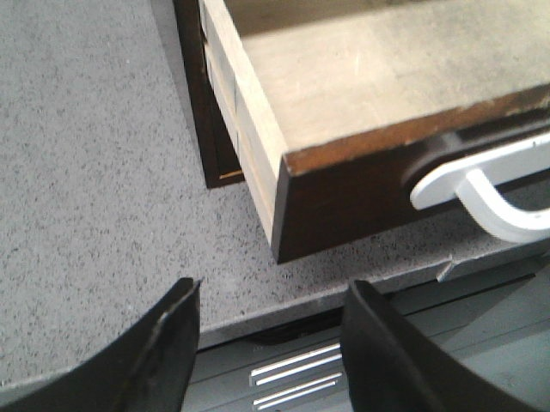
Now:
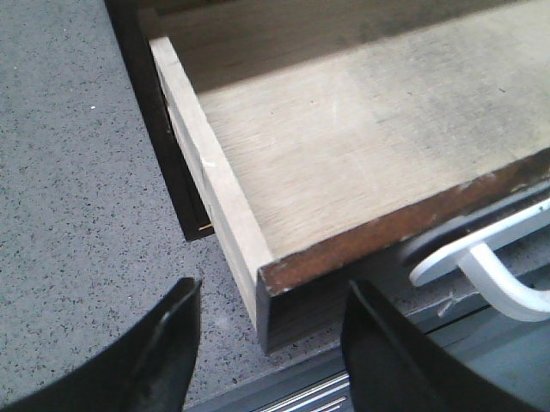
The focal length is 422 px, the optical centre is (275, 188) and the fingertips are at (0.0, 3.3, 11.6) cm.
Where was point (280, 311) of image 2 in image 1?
[296, 203]
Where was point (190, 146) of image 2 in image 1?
[225, 73]
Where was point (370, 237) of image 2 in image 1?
[379, 139]
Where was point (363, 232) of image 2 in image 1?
[374, 135]
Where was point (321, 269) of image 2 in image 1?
[335, 159]
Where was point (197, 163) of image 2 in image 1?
[230, 90]
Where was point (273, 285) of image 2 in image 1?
[294, 167]
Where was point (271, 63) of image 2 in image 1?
[302, 16]
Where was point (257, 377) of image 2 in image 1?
[263, 312]
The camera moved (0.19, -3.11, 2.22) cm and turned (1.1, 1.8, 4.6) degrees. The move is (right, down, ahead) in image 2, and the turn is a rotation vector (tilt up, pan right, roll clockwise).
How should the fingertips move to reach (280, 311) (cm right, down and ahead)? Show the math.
In image 1: (296, 203)
Lens distortion: small
Corrected for the turn = (296, 203) rotated by (-1.1, -1.8, -4.6) degrees = (284, 210)
Disparity in y = 210 − 311 = -101 px
Pixels from centre = 210 − 188 = 22 px
Depth = (focal length × move down − pixels from centre × move ahead) ÷ disparity = (422 × (-3.11) − 22 × 2.22) ÷ (-101) = (-1312.42 − 48.84) ÷ (-101) = -1361.26 ÷ (-101) = 13.5 cm
Right of the camera = (x − centre x) × depth ÷ focal length = (280 − 275) × 13.5 ÷ 422 = 0.2 cm
Down from the camera = (y − centre y) × depth ÷ focal length = (311 − 188) × 13.5 ÷ 422 = 3.9 cm
Offset = (right, down, depth) − fingertips = (0.2, 3.9, 13.5) − (0.0, 3.3, 11.6) = (0.2, 0.6, 1.9) cm
Is that point where the fingertips would close? no
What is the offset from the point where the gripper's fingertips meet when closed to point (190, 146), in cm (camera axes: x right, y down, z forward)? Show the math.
In image 1: (225, 73)
Lens distortion: small
Corrected for the turn = (225, 73) rotated by (-1.1, -1.8, -4.6) degrees = (203, 86)
Disparity in y = 86 − 146 = -60 px
Pixels from centre = 86 − 188 = -102 px
Depth = (focal length × move down − pixels from centre × move ahead) ÷ disparity = (422 × (-3.11) − (-102) × 2.22) ÷ (-60) = (-1312.42 − (-226.44)) ÷ (-60) = -1085.98 ÷ (-60) = 18.1 cm
Right of the camera = (x − centre x) × depth ÷ focal length = (190 − 275) × 18.1 ÷ 422 = -3.6 cm
Down from the camera = (y − centre y) × depth ÷ focal length = (146 − 188) × 18.1 ÷ 422 = -1.8 cm
Offset = (right, down, depth) − fingertips = (-3.6, -1.8, 18.1) − (0.0, 3.3, 11.6) = (-3.6, -5.1, 6.5) cm
Is that point where the fingertips would close? no
